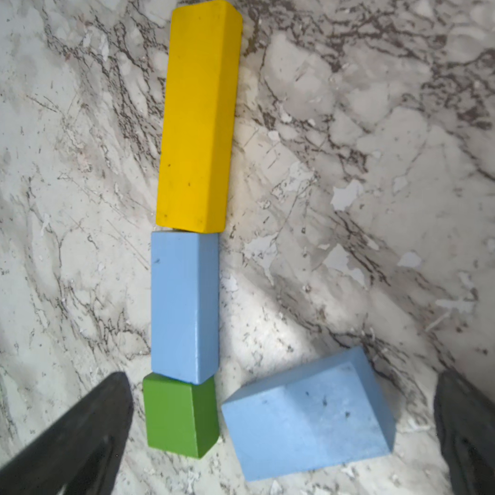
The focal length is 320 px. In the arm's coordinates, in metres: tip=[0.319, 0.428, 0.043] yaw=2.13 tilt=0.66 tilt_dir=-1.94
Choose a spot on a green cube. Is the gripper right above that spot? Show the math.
Green cube: at (180, 405)
Where the gripper would land: (305, 360)
Offset right in the picture ~ -0.056 m
Offset up in the picture ~ -0.026 m
Picture right, in the arm's axes = (cos(yaw), sin(yaw)) = (cos(2.13), sin(2.13)) = (-0.531, 0.848)
Picture up, in the arm's axes = (-sin(yaw), cos(yaw)) = (-0.848, -0.531)
Move = offset right * picture right + offset up * picture up = -0.056 * (-0.531, 0.848) + (-0.026) * (-0.848, -0.531) = (0.052, -0.034) m
New position = tip + move = (0.319, 0.428) + (0.052, -0.034) = (0.371, 0.394) m
Length of the move = sqrt(0.052**2 + (-0.034)**2) = 0.062 m
Lined up (within 0.02 m)? 0.062 >= 0.02, so no
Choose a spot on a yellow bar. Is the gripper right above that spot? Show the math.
Yellow bar: at (204, 40)
Where the gripper would land: (305, 360)
Offset right in the picture ~ -0.040 m
Offset up in the picture ~ 0.119 m
Picture right, in the arm's axes = (cos(yaw), sin(yaw)) = (cos(2.13), sin(2.13)) = (-0.531, 0.848)
Picture up, in the arm's axes = (-sin(yaw), cos(yaw)) = (-0.848, -0.531)
Move = offset right * picture right + offset up * picture up = -0.040 * (-0.531, 0.848) + 0.119 * (-0.848, -0.531) = (-0.080, -0.097) m
New position = tip + move = (0.319, 0.428) + (-0.080, -0.097) = (0.239, 0.331) m
Length of the move = sqrt((-0.080)**2 + (-0.097)**2) = 0.126 m
Lined up (within 0.02 m)? 0.126 >= 0.02, so no
